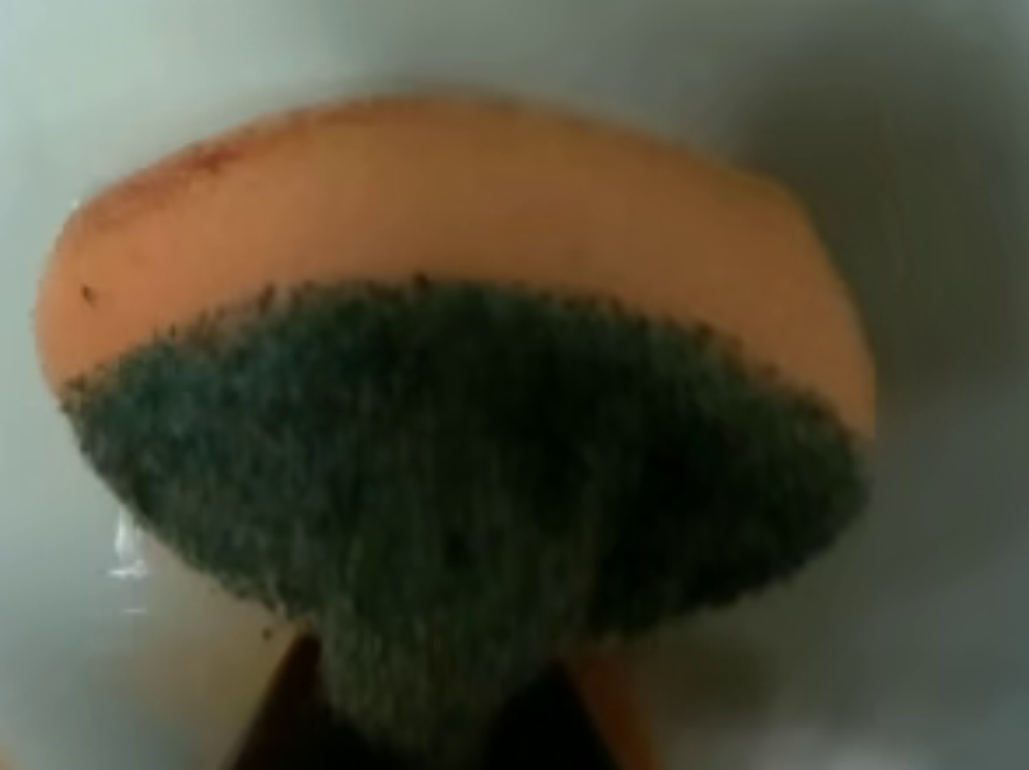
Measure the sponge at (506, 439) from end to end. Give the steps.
True span ≈ 4.3 cm
Endpoints: (311, 111), (622, 634)
Span in the image = sqrt((622 - 311)^2 + (634 - 111)^2) = 608 px
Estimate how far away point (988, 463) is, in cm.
11.3
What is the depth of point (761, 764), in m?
0.11
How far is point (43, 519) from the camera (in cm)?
8.9
